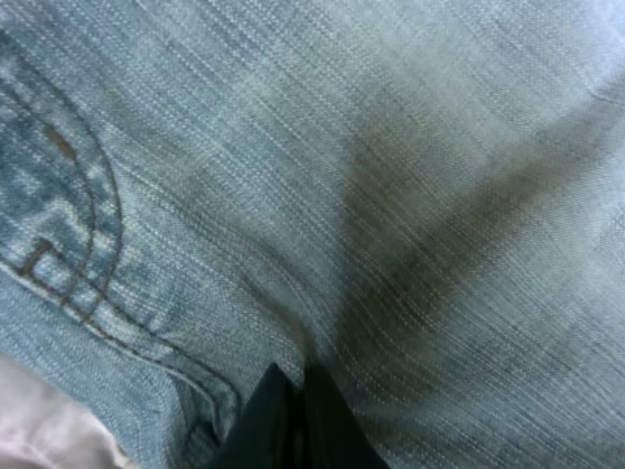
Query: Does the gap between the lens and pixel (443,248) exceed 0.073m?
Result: yes
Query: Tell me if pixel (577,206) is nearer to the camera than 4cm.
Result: no
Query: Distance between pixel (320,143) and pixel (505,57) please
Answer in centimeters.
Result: 4.8
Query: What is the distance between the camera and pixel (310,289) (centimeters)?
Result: 10.2
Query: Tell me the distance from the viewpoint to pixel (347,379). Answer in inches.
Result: 4.1
